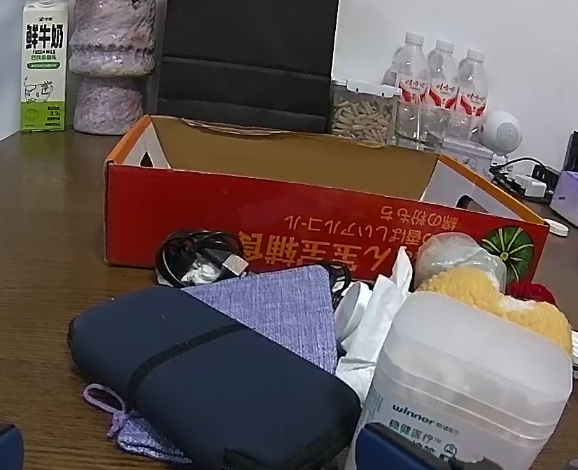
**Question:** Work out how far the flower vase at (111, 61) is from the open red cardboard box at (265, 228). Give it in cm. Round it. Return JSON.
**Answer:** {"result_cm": 52}

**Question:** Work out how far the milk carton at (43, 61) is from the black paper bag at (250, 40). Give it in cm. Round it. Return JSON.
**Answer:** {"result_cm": 32}

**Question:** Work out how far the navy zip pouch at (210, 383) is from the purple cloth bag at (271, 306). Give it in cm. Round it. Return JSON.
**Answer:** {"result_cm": 9}

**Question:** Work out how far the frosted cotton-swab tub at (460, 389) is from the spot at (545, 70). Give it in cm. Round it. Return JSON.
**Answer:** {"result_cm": 100}

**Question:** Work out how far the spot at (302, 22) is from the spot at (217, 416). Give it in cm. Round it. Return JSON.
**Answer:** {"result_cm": 70}

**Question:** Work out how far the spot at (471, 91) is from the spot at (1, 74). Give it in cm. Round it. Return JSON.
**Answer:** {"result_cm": 85}

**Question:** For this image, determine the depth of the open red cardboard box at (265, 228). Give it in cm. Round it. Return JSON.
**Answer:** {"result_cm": 35}

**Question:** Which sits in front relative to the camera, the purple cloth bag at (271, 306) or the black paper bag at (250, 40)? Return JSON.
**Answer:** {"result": "purple cloth bag"}

